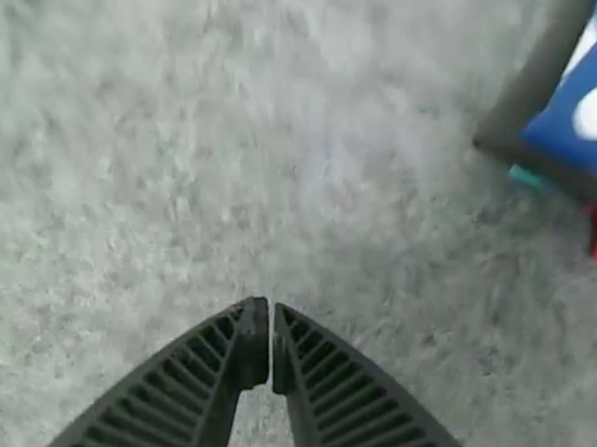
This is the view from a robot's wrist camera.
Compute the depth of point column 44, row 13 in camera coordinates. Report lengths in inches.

7.2 inches.

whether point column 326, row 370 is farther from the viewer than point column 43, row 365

Nope.

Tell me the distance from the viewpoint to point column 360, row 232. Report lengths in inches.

6.9 inches.

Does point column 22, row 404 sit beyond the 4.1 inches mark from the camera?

Yep.

